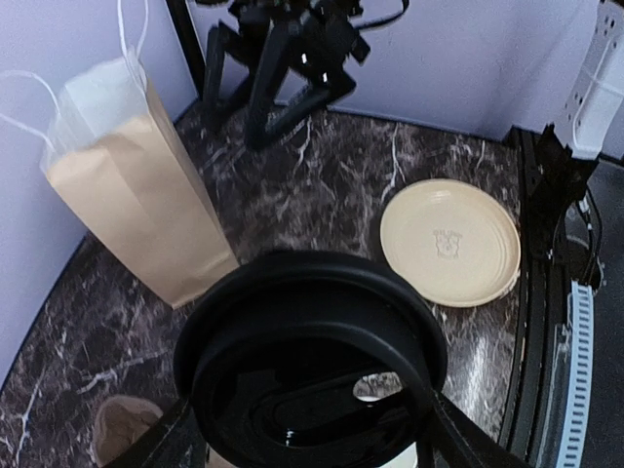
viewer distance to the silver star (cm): Silver star not found
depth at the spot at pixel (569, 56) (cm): 39.7
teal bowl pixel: No teal bowl in this image
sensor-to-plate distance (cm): 43.2
